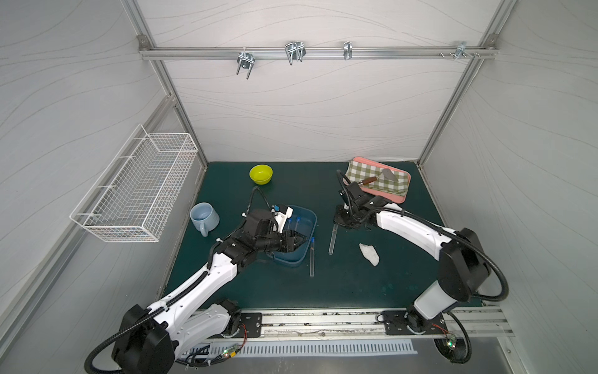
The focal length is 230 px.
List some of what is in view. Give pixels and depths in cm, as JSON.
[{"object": "yellow-green plastic bowl", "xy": [260, 174], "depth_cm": 115.1}, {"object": "metal clamp hook", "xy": [297, 48], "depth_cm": 77.0}, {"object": "metal bracket hook", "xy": [461, 50], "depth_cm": 78.1}, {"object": "small metal ring hook", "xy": [348, 51], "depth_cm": 79.5}, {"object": "spatula with wooden handle", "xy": [387, 173], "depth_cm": 118.6}, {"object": "uncapped clear test tube", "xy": [312, 252], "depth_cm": 90.9}]
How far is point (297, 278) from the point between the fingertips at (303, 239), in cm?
19.6
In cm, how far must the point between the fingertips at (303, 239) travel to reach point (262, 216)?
20.6
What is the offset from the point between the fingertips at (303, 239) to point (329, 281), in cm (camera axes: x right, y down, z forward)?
9.7, 18.0, 8.8
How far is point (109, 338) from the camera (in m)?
0.374
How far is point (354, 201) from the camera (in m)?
0.681
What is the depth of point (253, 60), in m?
0.815
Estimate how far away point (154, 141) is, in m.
0.789
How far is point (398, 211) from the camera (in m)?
0.592
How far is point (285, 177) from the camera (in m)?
1.142
